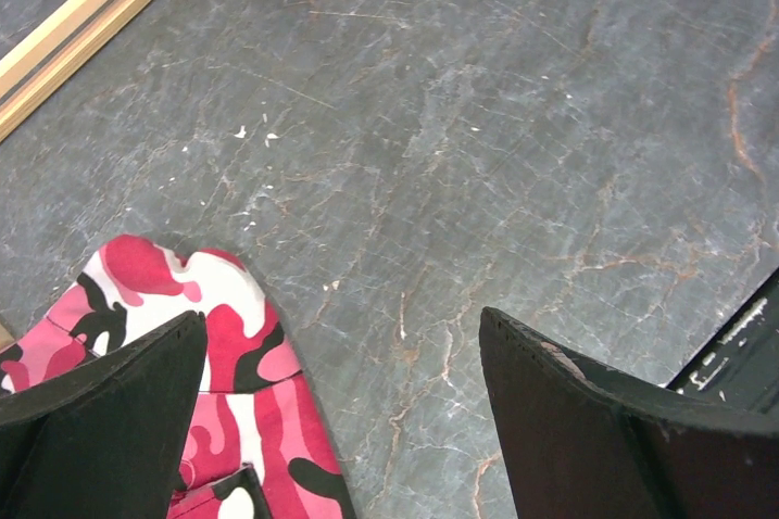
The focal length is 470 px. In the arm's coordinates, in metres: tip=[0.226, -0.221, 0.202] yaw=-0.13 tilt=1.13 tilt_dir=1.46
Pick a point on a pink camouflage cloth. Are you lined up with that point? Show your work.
Pink camouflage cloth: pixel (258, 461)
Going straight down, the gripper lands at: (359, 350)
Offset right in the picture ≈ -0.065 m
Offset up in the picture ≈ -0.070 m
Picture right, in the arm's axes = (cos(yaw), sin(yaw)) = (cos(-0.13), sin(-0.13)) = (0.992, -0.130)
Picture up, in the arm's axes = (-sin(yaw), cos(yaw)) = (0.130, 0.992)
Move = offset right * picture right + offset up * picture up = -0.065 * (0.992, -0.130) + (-0.070) * (0.130, 0.992) = (-0.074, -0.061) m
Target = tip + move = (0.226, -0.221) + (-0.074, -0.061) = (0.152, -0.282) m
Distance to move = sqrt((-0.074)^2 + (-0.061)^2) = 0.096 m
Lined up (within 0.02 m)? 0.096 >= 0.02, so no
